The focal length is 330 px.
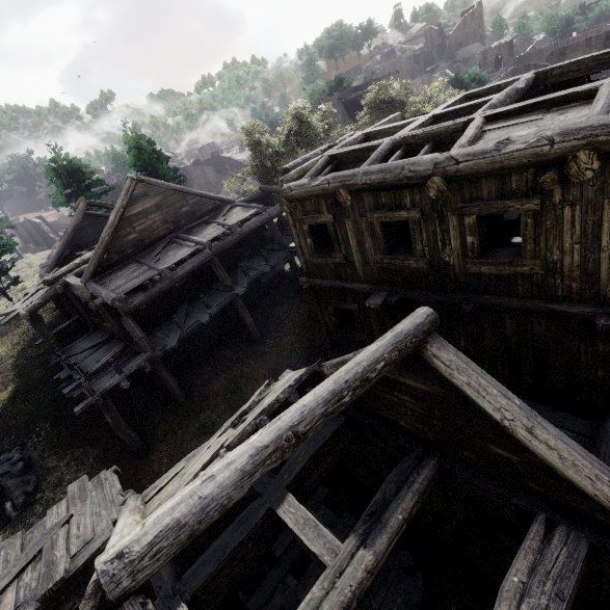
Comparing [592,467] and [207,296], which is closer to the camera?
[592,467]

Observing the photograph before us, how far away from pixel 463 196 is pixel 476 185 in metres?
0.30

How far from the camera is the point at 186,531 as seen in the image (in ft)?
10.7

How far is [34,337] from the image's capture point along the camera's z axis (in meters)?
23.2

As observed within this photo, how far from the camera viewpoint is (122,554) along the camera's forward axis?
3072 millimetres

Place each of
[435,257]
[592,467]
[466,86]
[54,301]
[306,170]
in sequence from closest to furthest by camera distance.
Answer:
[592,467], [435,257], [306,170], [54,301], [466,86]

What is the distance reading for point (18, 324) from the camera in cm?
2534

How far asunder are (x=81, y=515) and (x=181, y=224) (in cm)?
1265

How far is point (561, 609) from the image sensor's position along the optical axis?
4.10 m

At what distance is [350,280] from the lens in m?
9.36

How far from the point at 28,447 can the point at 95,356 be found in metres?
5.13

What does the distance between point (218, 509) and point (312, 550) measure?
3.09m

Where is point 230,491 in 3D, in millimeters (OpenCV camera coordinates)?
(-772, 1916, 3495)

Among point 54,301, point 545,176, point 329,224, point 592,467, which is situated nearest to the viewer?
point 592,467

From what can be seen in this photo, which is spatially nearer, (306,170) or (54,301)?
(306,170)

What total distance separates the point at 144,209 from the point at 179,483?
42.4 ft

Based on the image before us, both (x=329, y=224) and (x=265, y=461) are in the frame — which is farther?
(x=329, y=224)

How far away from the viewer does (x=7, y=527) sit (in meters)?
12.9

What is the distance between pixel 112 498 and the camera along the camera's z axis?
8099 mm

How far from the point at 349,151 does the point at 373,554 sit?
9.38 metres

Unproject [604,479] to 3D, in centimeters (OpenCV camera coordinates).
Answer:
(371, 215, 417)

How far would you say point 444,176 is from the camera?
237 inches

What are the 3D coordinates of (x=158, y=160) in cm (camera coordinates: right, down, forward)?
(-1424, -1410, 3198)
